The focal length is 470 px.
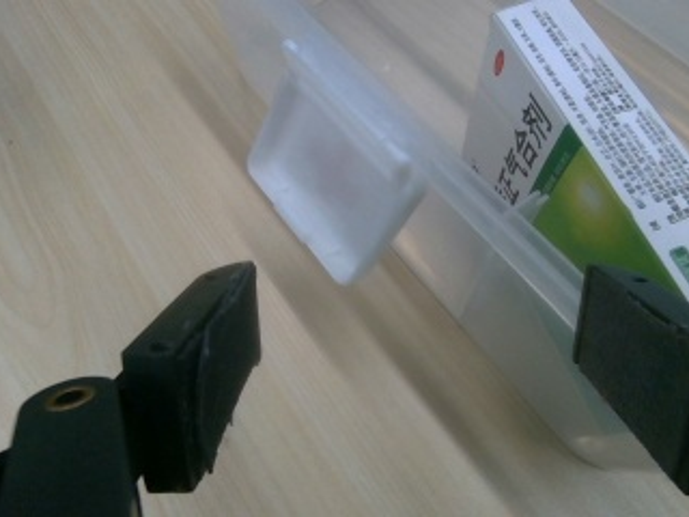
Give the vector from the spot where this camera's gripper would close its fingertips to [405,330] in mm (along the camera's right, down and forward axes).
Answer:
(12, 24, 101)

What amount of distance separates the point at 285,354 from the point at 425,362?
0.063 meters

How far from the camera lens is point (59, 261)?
0.778 ft

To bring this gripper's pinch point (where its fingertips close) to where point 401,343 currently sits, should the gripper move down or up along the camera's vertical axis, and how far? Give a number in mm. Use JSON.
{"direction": "down", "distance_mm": 30}

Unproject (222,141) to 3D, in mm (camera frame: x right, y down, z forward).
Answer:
(-66, -65, 261)

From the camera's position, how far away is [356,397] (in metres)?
0.202

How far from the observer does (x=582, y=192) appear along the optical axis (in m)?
0.138

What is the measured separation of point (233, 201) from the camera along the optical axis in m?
0.245

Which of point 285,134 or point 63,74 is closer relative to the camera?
point 285,134

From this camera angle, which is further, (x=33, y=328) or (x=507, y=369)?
(x=33, y=328)

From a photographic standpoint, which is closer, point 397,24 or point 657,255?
point 657,255

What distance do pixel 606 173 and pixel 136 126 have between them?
24.3 cm

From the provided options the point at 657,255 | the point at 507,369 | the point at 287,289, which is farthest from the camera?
the point at 287,289

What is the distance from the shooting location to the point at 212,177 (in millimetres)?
252

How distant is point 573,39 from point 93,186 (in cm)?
23.5

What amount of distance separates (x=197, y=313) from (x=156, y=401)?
1.6 cm

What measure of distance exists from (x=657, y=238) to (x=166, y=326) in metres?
0.119

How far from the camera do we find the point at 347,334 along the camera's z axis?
21.3 cm

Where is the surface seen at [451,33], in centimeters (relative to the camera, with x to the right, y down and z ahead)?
(6.6, -14.0, 28.6)

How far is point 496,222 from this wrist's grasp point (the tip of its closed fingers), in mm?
34

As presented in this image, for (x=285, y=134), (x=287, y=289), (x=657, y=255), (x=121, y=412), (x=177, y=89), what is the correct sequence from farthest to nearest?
(x=177, y=89)
(x=287, y=289)
(x=285, y=134)
(x=657, y=255)
(x=121, y=412)

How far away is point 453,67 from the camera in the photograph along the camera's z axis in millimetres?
274

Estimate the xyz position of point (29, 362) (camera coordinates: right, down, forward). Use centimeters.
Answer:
(-14.1, 4.7, 21.7)

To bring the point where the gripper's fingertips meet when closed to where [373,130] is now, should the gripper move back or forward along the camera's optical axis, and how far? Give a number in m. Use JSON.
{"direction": "forward", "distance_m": 0.024}

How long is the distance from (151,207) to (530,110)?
0.617ft

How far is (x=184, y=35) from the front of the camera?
296mm

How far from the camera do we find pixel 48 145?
26.8 centimetres
